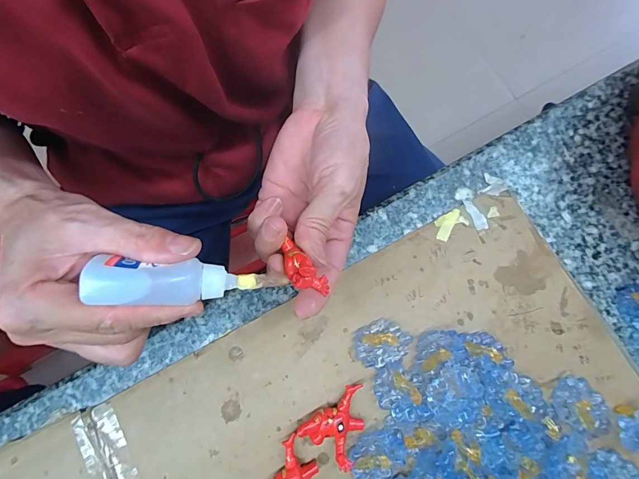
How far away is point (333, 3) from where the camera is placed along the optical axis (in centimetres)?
26.9

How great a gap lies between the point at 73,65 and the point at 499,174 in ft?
0.966

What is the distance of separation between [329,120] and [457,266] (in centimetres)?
14.1

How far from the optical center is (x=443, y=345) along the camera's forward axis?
0.248 meters

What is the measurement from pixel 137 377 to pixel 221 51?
0.752 ft

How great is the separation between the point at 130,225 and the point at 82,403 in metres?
0.164

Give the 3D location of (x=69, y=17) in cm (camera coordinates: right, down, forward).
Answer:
(-11.5, -10.2, 15.1)

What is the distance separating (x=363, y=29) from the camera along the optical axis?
0.264 meters

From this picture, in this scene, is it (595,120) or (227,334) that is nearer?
(227,334)

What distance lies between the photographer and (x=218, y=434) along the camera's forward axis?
0.243 m

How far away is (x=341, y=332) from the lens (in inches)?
10.20

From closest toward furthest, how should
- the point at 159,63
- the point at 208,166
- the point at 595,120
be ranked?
the point at 159,63, the point at 595,120, the point at 208,166

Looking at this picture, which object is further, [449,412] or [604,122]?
[604,122]

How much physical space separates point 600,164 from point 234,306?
30.1 centimetres

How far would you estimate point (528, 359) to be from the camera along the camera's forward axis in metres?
0.260

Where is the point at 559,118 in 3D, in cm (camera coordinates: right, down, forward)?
(19.0, -9.8, 29.8)

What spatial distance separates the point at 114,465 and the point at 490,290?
285 mm

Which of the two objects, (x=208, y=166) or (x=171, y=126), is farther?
(x=208, y=166)

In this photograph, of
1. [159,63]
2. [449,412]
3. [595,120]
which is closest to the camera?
[159,63]

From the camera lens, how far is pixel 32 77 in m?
0.175

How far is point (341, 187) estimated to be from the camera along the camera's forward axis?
0.210 m

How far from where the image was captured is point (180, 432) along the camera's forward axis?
241 millimetres

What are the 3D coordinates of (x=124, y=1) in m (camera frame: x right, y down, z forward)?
(-0.091, -0.111, 0.155)
